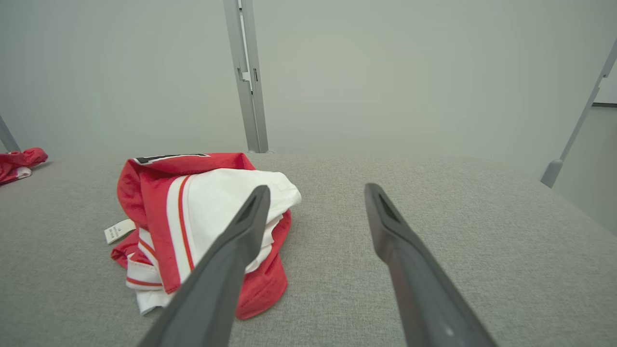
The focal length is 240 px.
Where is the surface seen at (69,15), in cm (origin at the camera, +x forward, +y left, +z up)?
(66.5, 71.2, 47.5)

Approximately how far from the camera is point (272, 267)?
0.212 m

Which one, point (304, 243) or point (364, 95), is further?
point (364, 95)

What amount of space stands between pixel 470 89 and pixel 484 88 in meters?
0.039

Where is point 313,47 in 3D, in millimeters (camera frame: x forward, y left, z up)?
(658, -21, 351)

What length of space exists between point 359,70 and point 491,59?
14.07 inches

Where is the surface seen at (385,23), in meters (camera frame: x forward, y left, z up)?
(0.613, -0.209, 0.392)

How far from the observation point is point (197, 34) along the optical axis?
26.30 inches

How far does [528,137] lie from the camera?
28.05 inches

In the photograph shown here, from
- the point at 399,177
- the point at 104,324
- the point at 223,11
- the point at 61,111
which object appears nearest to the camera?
the point at 104,324

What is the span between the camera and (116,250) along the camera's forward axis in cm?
24.1

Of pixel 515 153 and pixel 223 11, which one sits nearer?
pixel 223 11

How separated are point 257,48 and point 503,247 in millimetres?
707

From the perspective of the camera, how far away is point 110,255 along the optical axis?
0.789ft

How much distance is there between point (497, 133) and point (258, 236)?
0.894 metres

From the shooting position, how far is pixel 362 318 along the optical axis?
194mm

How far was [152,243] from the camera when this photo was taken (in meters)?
0.219

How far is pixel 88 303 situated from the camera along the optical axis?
0.209 meters

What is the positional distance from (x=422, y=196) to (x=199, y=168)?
0.295m

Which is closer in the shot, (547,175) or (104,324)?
(104,324)

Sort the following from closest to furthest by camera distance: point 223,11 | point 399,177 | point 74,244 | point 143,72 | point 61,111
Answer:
point 74,244 < point 399,177 < point 223,11 < point 143,72 < point 61,111

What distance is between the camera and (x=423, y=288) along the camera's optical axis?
0.200ft

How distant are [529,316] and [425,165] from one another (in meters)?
0.275
